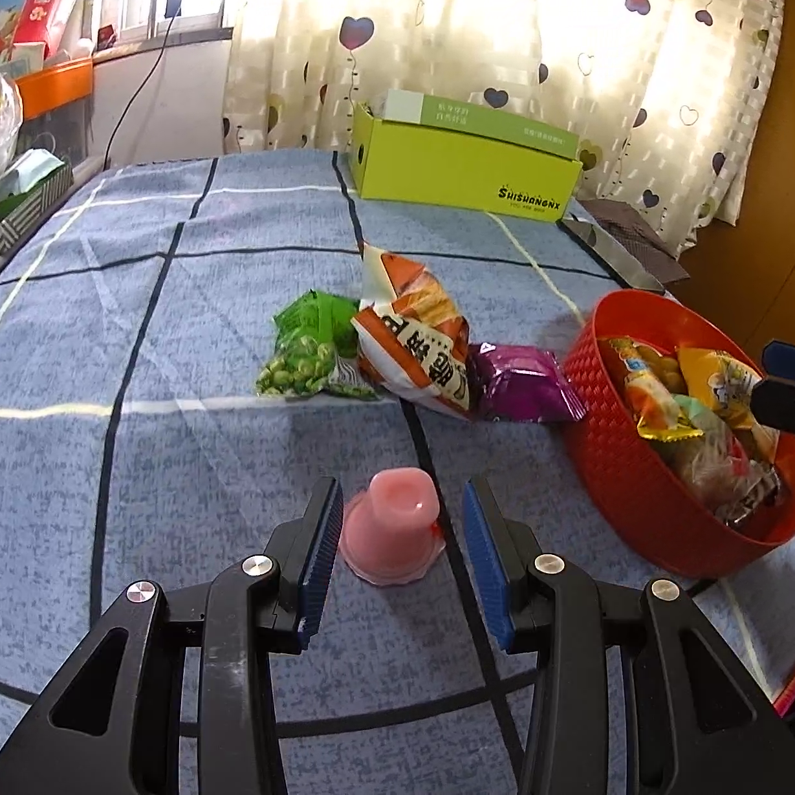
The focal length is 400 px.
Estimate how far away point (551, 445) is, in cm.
21.6
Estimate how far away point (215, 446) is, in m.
0.177
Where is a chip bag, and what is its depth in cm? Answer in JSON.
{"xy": [413, 335], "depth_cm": 19.0}
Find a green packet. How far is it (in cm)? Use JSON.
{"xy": [316, 341], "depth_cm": 19.4}
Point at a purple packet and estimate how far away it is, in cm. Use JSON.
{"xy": [521, 381], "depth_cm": 20.6}
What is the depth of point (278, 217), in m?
0.338
